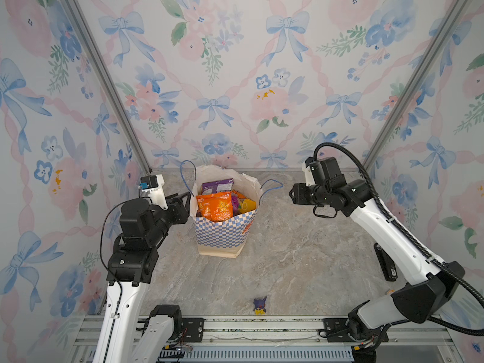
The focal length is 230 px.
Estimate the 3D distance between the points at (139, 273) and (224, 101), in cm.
78.2
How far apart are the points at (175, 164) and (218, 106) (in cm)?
42.4
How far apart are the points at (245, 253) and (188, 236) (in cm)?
25.9
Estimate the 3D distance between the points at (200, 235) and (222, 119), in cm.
55.0
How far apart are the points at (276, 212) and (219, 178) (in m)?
0.323
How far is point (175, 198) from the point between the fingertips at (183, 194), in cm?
8.5
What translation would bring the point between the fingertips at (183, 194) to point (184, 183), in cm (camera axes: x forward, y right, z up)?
8.2, -1.7, 3.4
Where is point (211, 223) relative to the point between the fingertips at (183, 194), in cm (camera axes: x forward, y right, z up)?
5.0, 7.8, -9.3
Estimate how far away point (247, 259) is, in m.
0.913
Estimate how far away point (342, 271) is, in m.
0.887
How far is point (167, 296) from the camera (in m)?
0.825
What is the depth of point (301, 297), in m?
0.826
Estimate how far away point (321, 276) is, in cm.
87.6
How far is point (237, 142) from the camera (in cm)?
114.3
